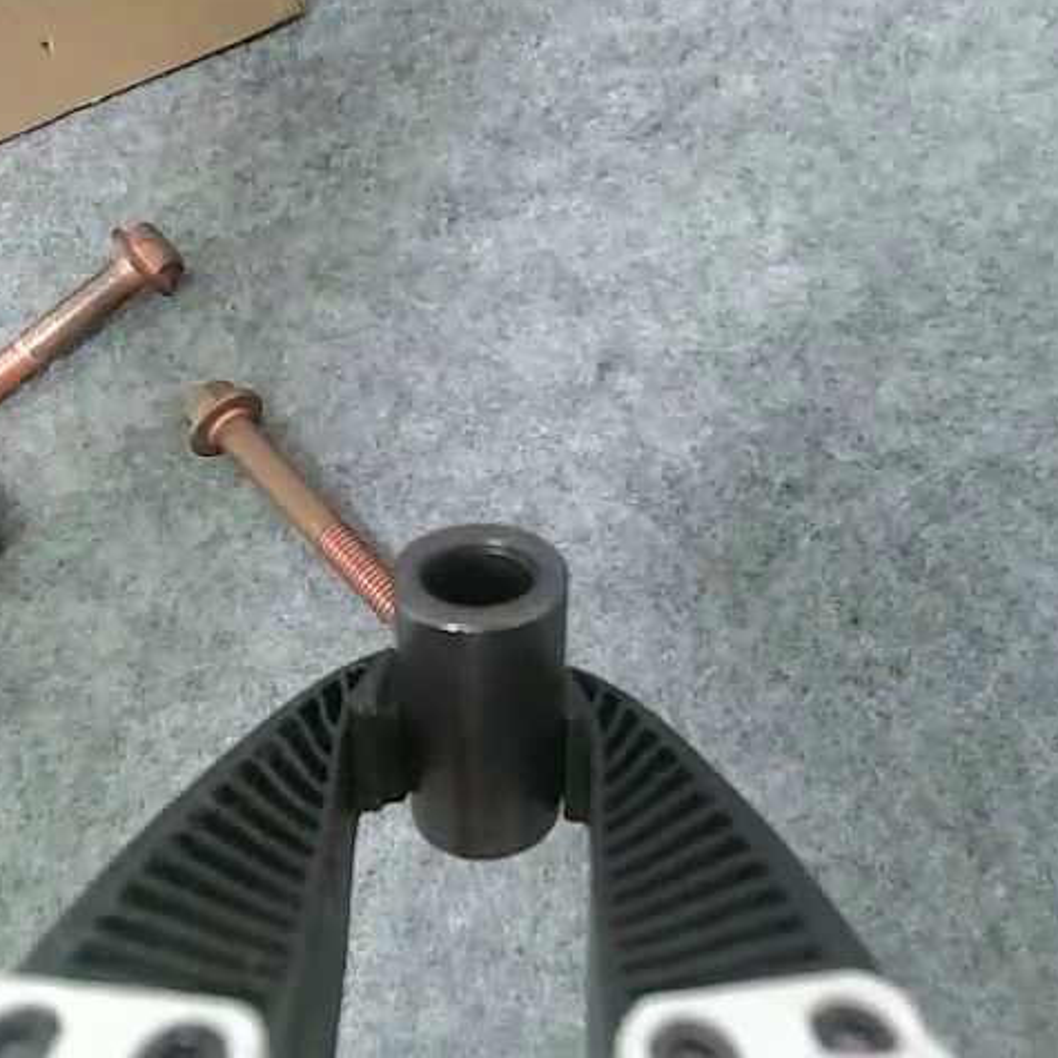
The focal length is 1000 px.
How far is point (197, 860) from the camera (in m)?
0.09
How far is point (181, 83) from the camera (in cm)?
29.4
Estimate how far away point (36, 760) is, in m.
0.24
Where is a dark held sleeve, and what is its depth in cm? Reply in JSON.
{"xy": [477, 693], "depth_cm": 11.0}
